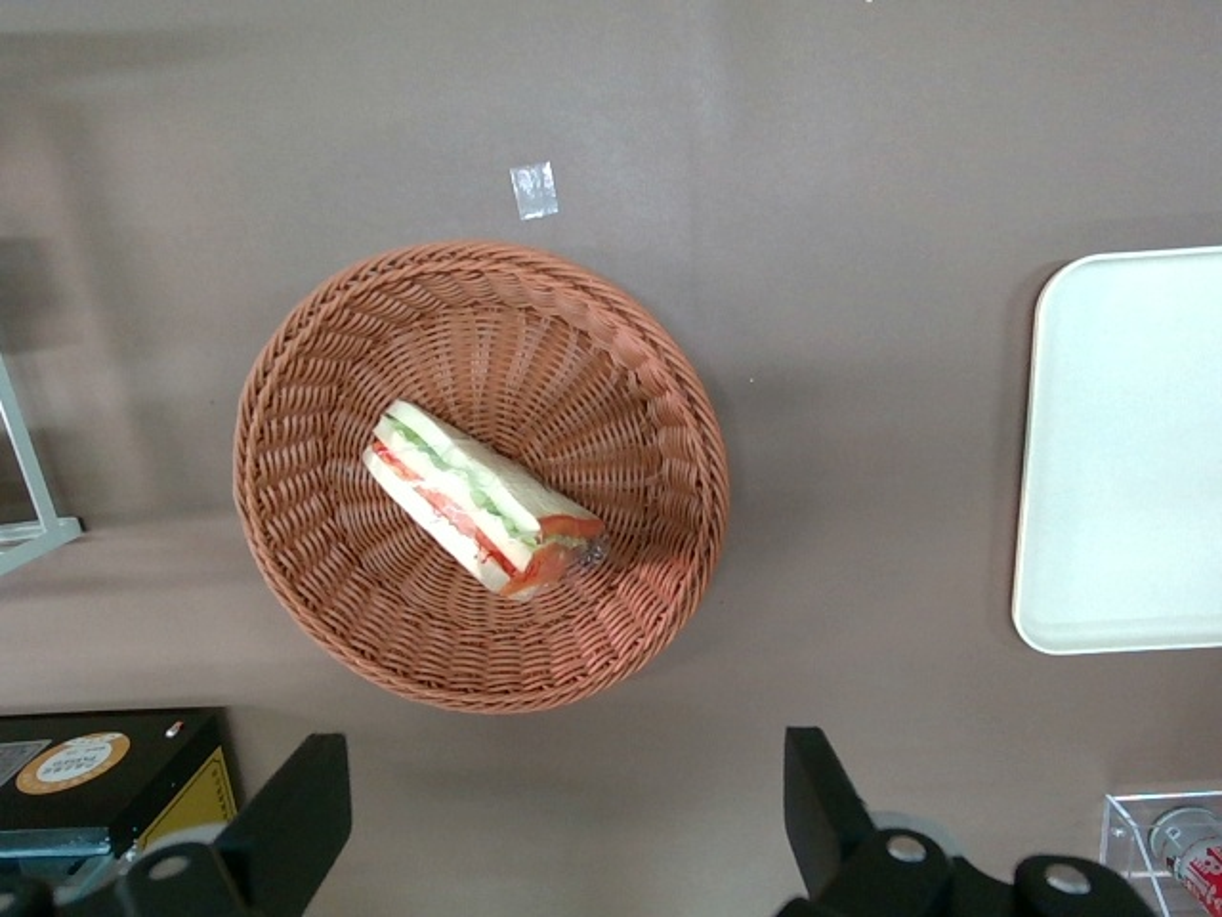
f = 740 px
<question>depth of the round reddish-brown wicker basket</question>
<answer>Approximately 48.8 cm.</answer>
<question>Before I do anything, I need to know how wide the round reddish-brown wicker basket is.</question>
<answer>I'd put it at 29.7 cm.</answer>
<question>Which has the lower depth value, the sandwich or the cream-beige tray?</question>
<answer>The sandwich is nearer the lens.</answer>
